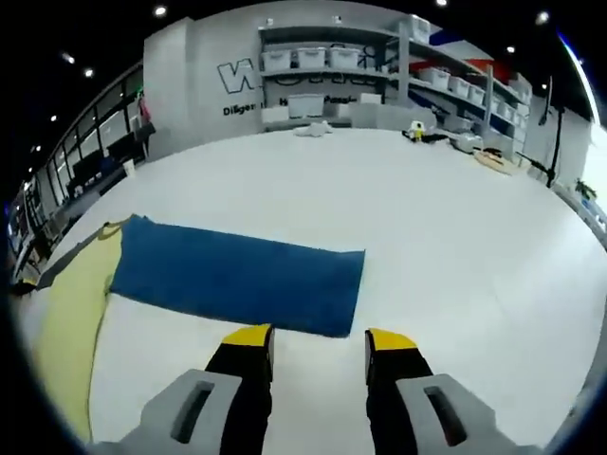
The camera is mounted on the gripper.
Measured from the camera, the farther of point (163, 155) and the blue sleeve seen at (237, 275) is point (163, 155).
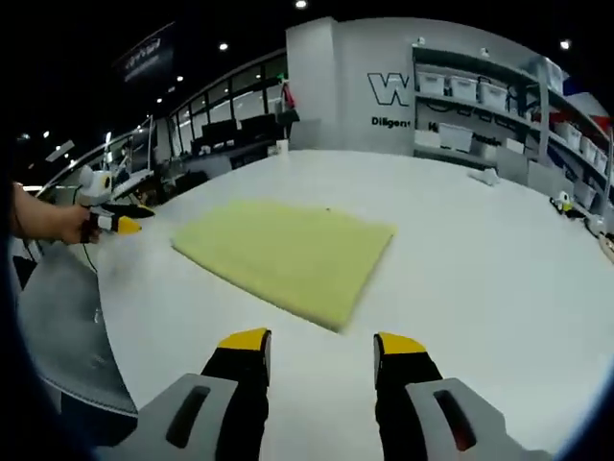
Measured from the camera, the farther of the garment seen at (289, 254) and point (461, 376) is the garment seen at (289, 254).
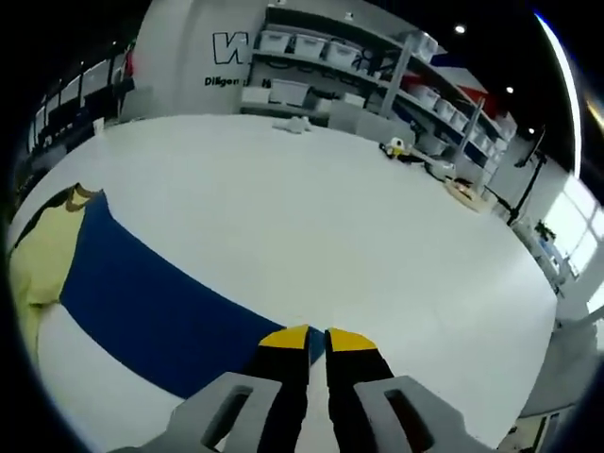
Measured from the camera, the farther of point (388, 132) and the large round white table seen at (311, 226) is point (388, 132).
